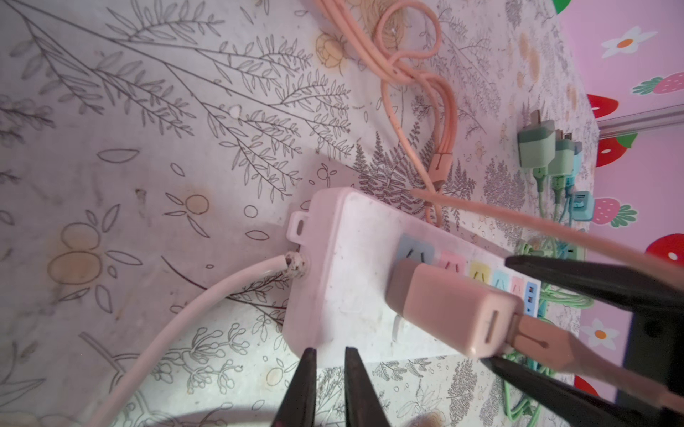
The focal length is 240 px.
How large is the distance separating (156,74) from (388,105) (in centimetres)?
11.3

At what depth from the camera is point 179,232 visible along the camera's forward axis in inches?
3.87

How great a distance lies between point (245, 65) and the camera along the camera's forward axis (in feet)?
0.361

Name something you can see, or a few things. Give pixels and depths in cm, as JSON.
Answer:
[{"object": "pink plug", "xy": [451, 310], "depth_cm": 9.8}]

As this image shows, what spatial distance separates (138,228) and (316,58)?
0.115 meters

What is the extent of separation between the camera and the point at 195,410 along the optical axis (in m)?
0.105

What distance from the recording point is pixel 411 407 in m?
0.196

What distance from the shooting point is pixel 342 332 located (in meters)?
0.110

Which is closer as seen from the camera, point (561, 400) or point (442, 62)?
point (561, 400)

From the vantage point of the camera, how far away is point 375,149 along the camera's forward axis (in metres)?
0.159

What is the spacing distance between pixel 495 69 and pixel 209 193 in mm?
307

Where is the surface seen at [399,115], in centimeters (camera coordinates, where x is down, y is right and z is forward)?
(-7.3, 4.8, 17.1)

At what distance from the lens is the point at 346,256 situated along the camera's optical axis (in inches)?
4.30

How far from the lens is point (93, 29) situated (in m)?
0.081

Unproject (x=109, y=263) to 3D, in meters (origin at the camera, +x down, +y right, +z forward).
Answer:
(0.013, -0.080, 0.086)

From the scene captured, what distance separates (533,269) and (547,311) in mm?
430

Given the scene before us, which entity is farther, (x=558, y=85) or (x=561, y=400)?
(x=558, y=85)

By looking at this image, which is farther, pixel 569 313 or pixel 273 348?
pixel 569 313
